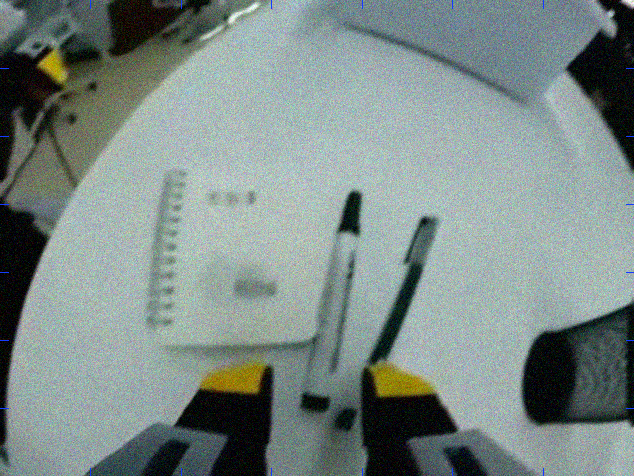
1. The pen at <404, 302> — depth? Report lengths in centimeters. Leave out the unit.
15.6
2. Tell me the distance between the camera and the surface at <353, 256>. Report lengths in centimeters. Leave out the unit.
16.7
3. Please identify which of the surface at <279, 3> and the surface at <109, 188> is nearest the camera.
surface at <109, 188>
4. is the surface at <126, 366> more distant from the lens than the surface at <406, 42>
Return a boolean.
False
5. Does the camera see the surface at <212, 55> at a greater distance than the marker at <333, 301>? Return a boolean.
True
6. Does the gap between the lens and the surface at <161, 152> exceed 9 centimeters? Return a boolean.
True
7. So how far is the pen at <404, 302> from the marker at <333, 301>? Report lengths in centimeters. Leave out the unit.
4.2
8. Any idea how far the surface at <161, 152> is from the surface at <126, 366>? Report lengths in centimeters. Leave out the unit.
15.4
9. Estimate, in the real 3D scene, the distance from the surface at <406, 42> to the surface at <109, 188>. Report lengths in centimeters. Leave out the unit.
40.6
